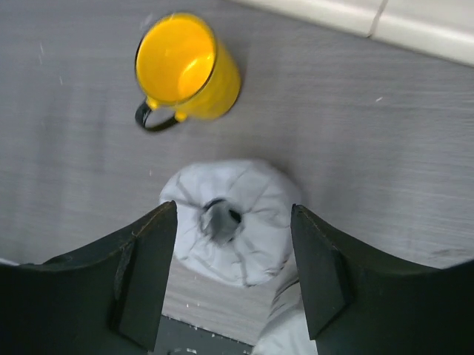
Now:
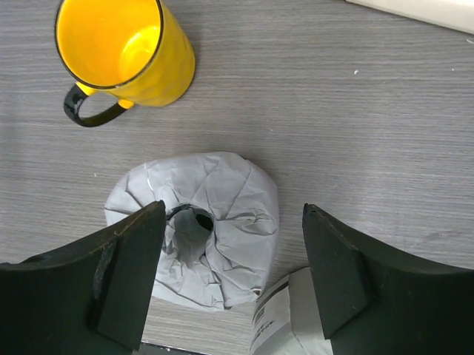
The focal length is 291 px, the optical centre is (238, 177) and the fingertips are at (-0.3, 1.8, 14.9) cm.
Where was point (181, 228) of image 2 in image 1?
[216, 216]
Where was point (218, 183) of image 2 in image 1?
[246, 184]
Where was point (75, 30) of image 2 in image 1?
[150, 58]
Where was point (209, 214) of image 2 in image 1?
[239, 207]
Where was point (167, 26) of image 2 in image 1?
[219, 57]
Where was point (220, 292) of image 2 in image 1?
[242, 270]
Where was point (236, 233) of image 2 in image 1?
[258, 224]
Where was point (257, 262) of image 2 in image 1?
[273, 248]
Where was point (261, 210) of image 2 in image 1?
[280, 208]
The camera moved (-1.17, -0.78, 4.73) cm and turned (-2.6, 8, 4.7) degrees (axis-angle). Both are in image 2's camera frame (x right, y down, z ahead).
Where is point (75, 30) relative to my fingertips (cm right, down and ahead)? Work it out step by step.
In image 1: (150, 58)
Lens distortion: small, but the point shifts too little to triangulate reliably
Estimated depth: about 22.7 cm
Right of the camera: about -12.8 cm
Down from the camera: about -11.6 cm
From the fingertips = (right, down, depth) - fingertips = (-12.8, -11.6, 22.7) - (-0.3, 1.8, 14.9) = (-12.5, -13.4, 7.8) cm
Would closing now pinch that exact spot? no
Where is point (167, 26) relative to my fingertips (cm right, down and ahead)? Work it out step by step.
In image 1: (219, 57)
Lens distortion: small, but the point shifts too little to triangulate reliably
Estimated depth: about 20.6 cm
Right of the camera = (x - centre x) * depth / focal length = (167 - 238) * 20.6 / 291 = -5.0 cm
Down from the camera = (y - centre y) * depth / focal length = (26 - 177) * 20.6 / 291 = -10.7 cm
From the fingertips = (right, down, depth) - fingertips = (-5.0, -10.7, 20.6) - (-0.3, 1.8, 14.9) = (-4.7, -12.5, 5.7) cm
Would closing now pinch that exact spot? no
